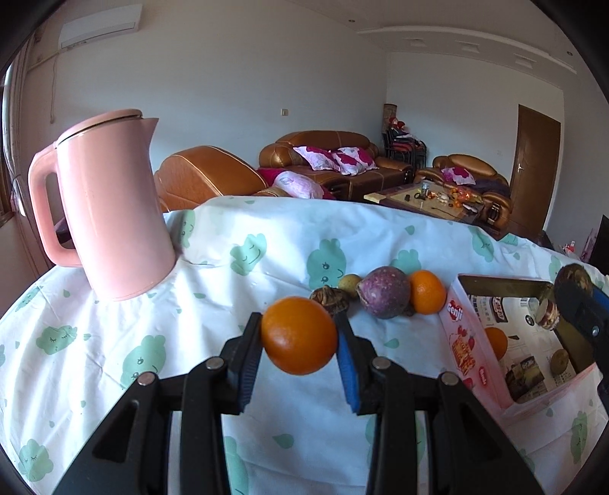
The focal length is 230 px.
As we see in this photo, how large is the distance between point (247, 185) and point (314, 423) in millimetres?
1075

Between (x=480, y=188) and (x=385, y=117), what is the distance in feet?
7.535

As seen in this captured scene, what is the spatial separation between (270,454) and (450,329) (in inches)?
7.37

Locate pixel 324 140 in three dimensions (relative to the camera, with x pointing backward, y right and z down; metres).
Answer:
(-2.647, 0.340, -1.506)

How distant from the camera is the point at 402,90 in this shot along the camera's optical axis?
3.215 metres

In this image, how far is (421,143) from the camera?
335.7 centimetres

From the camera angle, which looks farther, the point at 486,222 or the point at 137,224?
the point at 486,222

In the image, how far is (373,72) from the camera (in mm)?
3009

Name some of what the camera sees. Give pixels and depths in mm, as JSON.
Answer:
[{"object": "dark brown fruit", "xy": [329, 299], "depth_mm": 208}, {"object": "pink kettle", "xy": [110, 206], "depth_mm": 185}, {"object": "small yellow-green fruit", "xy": [349, 283], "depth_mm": 230}, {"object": "purple fruit", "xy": [385, 291], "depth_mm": 188}]

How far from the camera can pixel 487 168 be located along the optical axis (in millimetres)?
2526

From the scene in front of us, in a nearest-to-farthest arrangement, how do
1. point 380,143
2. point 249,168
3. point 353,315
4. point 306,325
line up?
point 306,325
point 353,315
point 249,168
point 380,143

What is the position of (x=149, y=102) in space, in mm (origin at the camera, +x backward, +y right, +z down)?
(-1397, -1311, -1397)

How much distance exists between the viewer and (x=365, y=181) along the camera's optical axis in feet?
7.615

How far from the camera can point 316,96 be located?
101.18 inches

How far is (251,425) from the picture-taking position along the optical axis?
121 millimetres

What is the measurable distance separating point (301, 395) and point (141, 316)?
182 mm

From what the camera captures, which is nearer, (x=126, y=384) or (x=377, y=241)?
(x=126, y=384)

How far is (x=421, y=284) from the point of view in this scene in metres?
0.199
